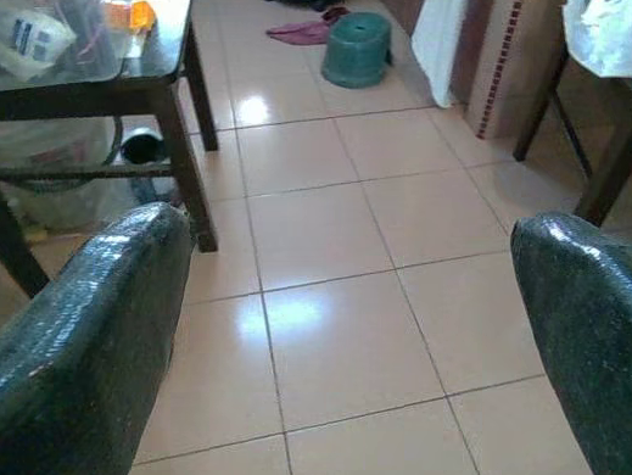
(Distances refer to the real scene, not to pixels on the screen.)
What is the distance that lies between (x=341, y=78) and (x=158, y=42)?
28.88 inches

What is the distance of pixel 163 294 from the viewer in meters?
0.088

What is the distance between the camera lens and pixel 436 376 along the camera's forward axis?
2.874ft

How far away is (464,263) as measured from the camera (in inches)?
40.31

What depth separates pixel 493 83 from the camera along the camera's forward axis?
1.183m

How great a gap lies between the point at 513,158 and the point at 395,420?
29.09 inches

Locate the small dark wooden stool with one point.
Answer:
(59,102)

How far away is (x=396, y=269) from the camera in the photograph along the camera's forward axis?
101.9 centimetres

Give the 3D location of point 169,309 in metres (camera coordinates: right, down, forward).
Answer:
(-0.026, 0.013, 0.091)

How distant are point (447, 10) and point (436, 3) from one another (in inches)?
1.55

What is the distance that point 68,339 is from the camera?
6.1 cm

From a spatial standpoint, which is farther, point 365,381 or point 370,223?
point 370,223

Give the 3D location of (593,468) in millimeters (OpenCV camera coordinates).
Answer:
(42, 35, 76)

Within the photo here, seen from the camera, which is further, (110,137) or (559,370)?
(110,137)

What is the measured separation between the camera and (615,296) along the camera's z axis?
6.9cm

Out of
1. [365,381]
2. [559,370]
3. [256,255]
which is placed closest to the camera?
[559,370]

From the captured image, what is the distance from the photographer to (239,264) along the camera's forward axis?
1.035 metres

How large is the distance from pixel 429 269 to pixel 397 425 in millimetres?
322
